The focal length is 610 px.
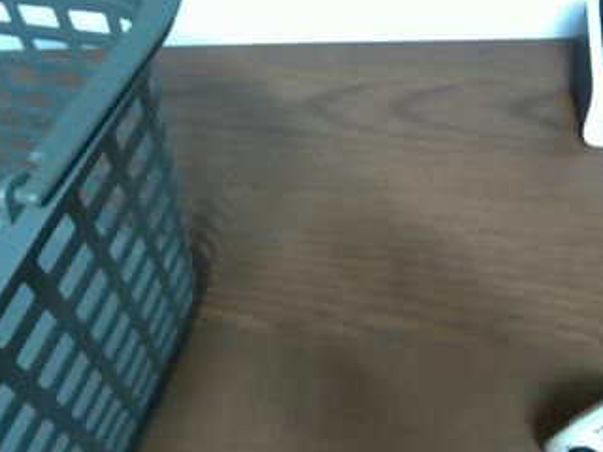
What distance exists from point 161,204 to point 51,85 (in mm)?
113

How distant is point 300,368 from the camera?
0.461 metres

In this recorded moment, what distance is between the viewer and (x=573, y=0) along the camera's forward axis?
0.619 meters

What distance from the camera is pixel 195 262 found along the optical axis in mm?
526

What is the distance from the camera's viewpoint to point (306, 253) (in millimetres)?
523

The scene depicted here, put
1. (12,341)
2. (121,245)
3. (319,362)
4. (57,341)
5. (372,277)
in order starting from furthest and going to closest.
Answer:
(372,277) → (319,362) → (121,245) → (57,341) → (12,341)

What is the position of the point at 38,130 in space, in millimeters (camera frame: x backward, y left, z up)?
(-423, 186, 67)

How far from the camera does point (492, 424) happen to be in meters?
0.425

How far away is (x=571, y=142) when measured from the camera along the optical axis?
1.866 ft

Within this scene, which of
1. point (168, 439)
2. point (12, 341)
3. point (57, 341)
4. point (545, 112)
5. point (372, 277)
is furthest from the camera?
point (545, 112)

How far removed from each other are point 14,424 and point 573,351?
0.379 meters

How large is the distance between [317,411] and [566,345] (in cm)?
18.8

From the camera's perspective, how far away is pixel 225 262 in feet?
1.715

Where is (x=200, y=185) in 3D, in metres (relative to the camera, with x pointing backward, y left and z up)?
(-0.576, 0.096, 0.038)

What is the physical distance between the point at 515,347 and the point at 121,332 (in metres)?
0.288

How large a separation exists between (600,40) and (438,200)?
185mm

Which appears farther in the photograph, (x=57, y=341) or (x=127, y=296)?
(x=127, y=296)

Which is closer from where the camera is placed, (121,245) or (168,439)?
(121,245)

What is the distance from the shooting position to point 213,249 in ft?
1.745

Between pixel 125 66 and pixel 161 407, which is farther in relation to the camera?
pixel 161 407

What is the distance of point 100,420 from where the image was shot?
33.9cm

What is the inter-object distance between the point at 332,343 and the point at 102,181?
249 mm

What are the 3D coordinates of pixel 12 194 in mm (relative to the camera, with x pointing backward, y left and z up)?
(-216, 105, 11)
